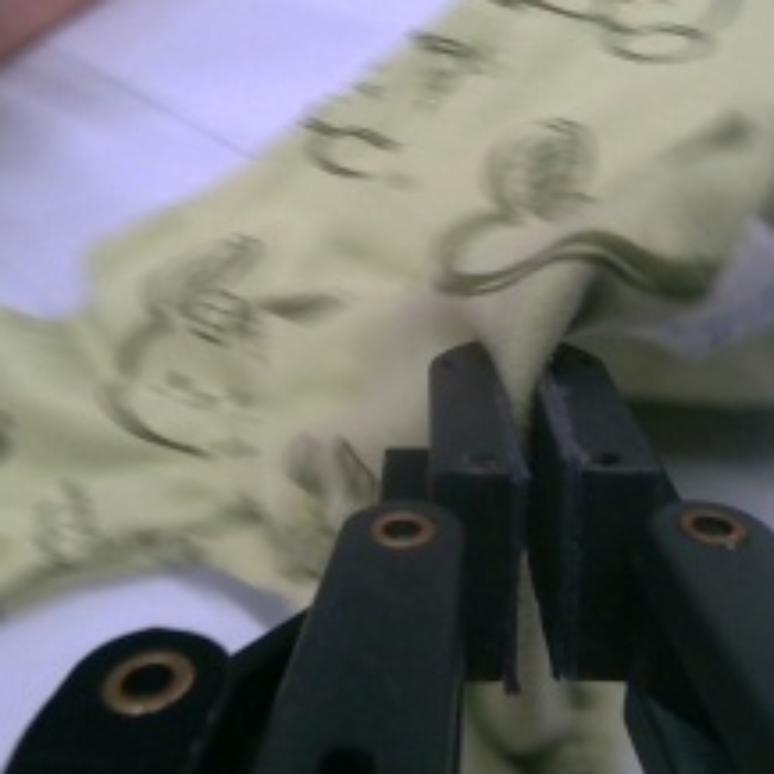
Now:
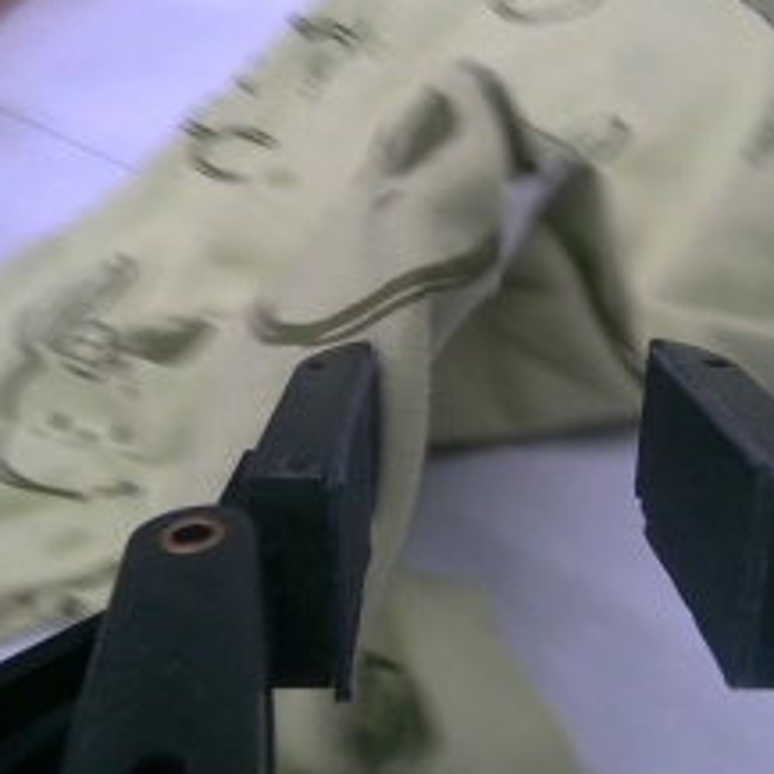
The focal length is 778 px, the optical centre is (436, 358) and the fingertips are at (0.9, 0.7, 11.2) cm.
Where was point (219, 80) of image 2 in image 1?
[336, 81]
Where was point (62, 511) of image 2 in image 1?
[184, 465]
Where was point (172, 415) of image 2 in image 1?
[292, 385]
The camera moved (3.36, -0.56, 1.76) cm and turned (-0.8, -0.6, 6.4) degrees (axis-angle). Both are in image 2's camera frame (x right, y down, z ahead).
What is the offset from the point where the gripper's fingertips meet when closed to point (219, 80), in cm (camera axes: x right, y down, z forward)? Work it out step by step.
Same point in image 1: (336, 81)
Lens distortion: small
Without the rotation = (336, 81) rotated by (0.8, 0.6, -6.4) degrees = (313, 82)
Parallax in x = 313 - 219 = 94 px
Pixels from centre = 313 - 436 = -123 px
Depth = (focal length * move right - pixels from centre * move ahead) / parallax = (778 * 3.36 - (-123) * 1.76) / 94 = (2614.08 - (-216.48)) / 94 = 2830.56 / 94 = 30.1 cm
Right of the camera = (x - centre x) * depth / focal length = (219 - 436) * 30.1 / 778 = -8.4 cm
Down from the camera = (y - centre y) * depth / focal length = (80 - 358) * 30.1 / 778 = -10.8 cm
Offset = (right, down, depth) - fingertips = (-8.4, -10.8, 30.1) - (0.9, 0.7, 11.2) = (-9.3, -11.5, 18.9) cm
Would the fingertips close on that exact spot? no
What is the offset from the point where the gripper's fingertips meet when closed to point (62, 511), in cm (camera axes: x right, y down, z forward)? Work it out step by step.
Same point in image 1: (184, 465)
Lens distortion: small
Without the rotation = (184, 465) rotated by (0.8, 0.6, -6.4) degrees = (206, 480)
Parallax in x = 206 - 62 = 144 px
Pixels from centre = 206 - 436 = -230 px
Depth = (focal length * move right - pixels from centre * move ahead) / parallax = (778 * 3.36 - (-230) * 1.76) / 144 = (2614.08 - (-404.8)) / 144 = 3018.88 / 144 = 21.0 cm
Right of the camera = (x - centre x) * depth / focal length = (62 - 436) * 21.0 / 778 = -10.1 cm
Down from the camera = (y - centre y) * depth / focal length = (511 - 358) * 21.0 / 778 = 4.1 cm
Offset = (right, down, depth) - fingertips = (-10.1, 4.1, 21.0) - (0.9, 0.7, 11.2) = (-11.0, 3.4, 9.8) cm
Would the fingertips close on that exact spot? no
